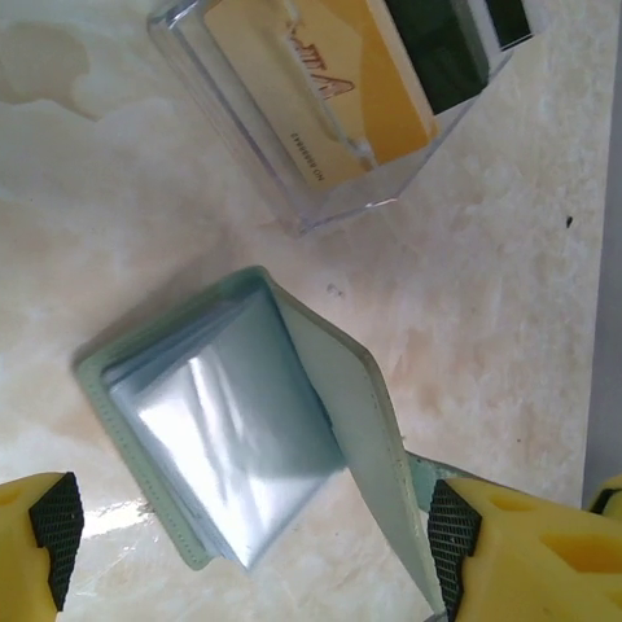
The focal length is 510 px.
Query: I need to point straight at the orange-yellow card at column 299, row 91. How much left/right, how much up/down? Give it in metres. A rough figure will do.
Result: 0.02 metres right / 0.06 metres up
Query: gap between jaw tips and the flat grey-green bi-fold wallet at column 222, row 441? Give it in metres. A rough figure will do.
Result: Approximately 0.08 metres
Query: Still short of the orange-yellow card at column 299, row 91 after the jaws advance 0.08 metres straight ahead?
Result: Yes
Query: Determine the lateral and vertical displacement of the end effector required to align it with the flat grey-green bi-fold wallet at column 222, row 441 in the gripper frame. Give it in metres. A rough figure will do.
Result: 0.01 metres left / 0.05 metres down
